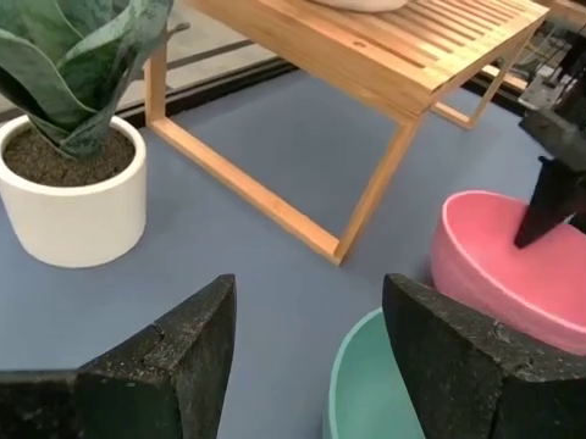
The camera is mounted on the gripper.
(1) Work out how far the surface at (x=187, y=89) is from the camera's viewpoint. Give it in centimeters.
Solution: 45 cm
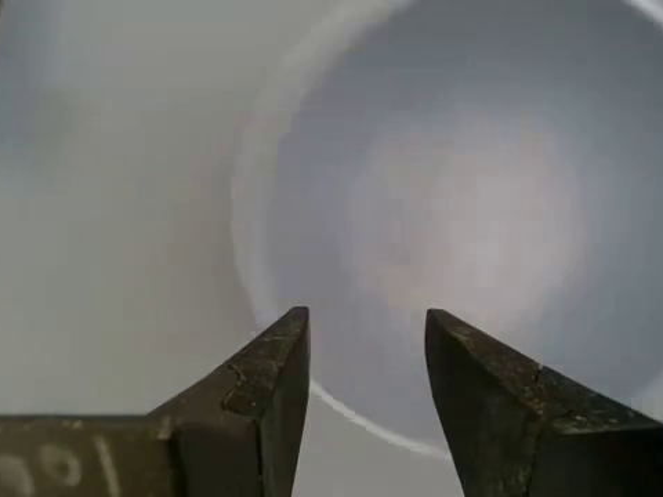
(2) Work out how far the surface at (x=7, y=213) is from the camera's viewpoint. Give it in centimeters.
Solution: 21 cm
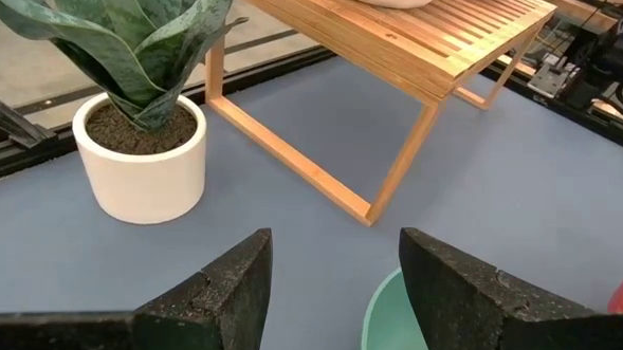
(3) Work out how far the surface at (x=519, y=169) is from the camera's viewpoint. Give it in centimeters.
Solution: 48 cm
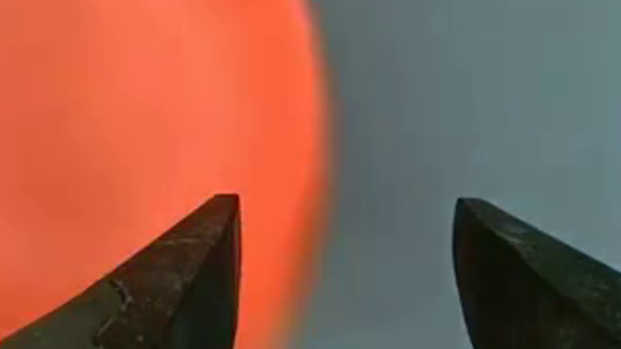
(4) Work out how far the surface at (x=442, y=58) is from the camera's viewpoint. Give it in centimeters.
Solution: 17 cm
